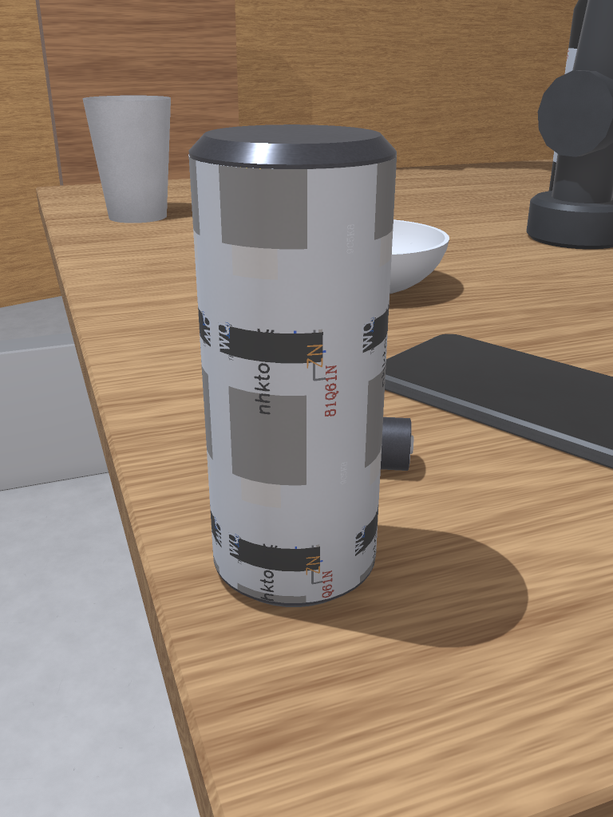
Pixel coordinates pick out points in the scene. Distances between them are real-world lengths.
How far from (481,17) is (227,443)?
4.953 meters

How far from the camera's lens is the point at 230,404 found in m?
0.204

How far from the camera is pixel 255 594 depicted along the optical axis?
22.8cm

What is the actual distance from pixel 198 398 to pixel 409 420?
11.5 cm

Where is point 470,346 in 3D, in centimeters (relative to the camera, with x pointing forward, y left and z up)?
(40.8, -8.8, 3.3)

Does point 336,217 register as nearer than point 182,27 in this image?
Yes

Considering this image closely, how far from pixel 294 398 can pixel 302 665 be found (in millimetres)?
75

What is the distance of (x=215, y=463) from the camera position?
21.9 centimetres

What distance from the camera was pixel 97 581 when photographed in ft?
5.318

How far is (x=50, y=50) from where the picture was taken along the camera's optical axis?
205.4 centimetres

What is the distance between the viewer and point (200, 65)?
2.198 meters

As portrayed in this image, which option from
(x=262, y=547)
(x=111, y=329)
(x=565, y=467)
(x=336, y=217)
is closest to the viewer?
(x=336, y=217)

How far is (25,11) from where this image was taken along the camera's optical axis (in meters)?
2.951

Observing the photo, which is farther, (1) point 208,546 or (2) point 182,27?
(2) point 182,27

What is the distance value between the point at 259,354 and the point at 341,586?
0.259 ft

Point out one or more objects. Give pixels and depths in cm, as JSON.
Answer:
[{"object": "can", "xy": [293, 351], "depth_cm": 19.1}]

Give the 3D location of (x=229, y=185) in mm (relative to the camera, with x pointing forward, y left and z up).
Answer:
(178, 18, 52)

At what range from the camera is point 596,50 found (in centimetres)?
58.6
